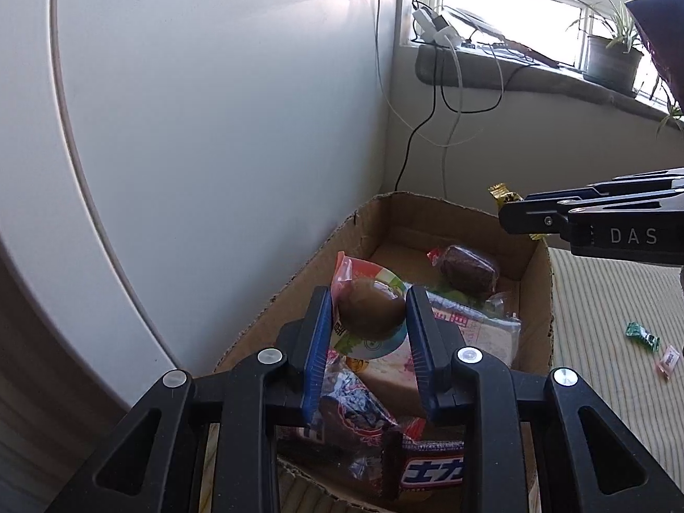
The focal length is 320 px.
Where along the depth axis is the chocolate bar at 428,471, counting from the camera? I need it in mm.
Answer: 118 mm
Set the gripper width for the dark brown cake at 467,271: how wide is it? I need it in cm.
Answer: 3.9 cm
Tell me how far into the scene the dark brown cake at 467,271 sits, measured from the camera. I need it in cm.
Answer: 26.8 cm
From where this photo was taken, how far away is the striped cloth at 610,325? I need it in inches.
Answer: 9.6 in
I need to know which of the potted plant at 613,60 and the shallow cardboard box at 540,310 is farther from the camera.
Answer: The potted plant
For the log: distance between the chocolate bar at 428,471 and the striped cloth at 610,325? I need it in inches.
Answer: 9.8 in
